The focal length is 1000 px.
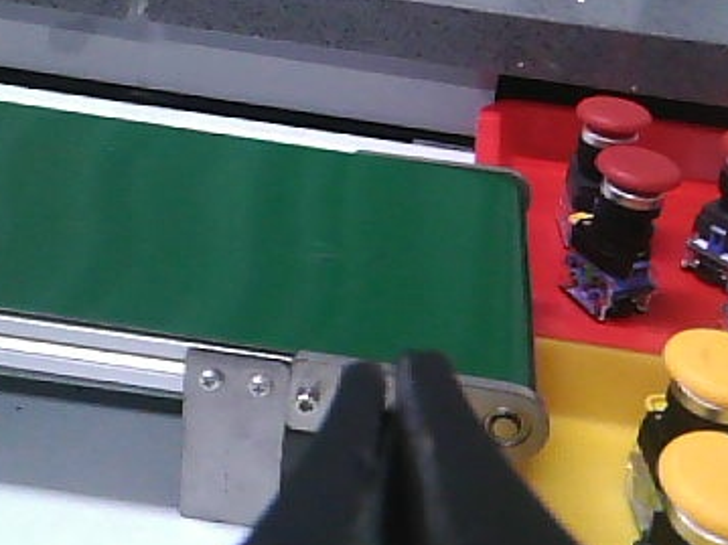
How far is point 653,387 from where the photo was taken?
406 mm

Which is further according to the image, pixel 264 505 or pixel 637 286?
pixel 637 286

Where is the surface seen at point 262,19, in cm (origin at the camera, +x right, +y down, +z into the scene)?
(-6.1, -15.2, 59.0)

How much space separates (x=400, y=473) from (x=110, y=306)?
25.1 cm

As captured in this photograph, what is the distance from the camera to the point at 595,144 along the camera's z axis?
19.52 inches

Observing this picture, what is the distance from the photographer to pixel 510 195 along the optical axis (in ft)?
1.400

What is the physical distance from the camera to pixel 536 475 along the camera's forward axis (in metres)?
0.385

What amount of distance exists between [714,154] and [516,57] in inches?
5.36

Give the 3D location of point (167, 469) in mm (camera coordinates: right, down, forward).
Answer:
(-69, 69, 366)

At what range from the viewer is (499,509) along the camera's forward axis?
0.083m

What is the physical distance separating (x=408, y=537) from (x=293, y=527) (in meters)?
0.014

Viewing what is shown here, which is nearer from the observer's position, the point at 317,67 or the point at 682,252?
the point at 682,252

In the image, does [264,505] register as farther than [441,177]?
No

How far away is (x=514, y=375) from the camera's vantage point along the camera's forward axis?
12.60 inches

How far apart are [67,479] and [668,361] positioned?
208 millimetres

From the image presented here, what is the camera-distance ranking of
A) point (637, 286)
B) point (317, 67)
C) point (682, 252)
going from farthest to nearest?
point (317, 67) > point (682, 252) > point (637, 286)

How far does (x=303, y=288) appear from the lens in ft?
1.144

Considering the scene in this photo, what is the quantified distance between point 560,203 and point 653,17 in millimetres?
141

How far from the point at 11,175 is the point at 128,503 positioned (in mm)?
136

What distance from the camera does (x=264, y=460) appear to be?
0.336m

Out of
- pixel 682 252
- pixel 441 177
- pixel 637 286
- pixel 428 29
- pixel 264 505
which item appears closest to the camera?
pixel 264 505

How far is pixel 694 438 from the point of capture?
0.292 metres

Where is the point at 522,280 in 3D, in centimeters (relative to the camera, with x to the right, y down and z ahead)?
(5.9, 0.3, 37.1)
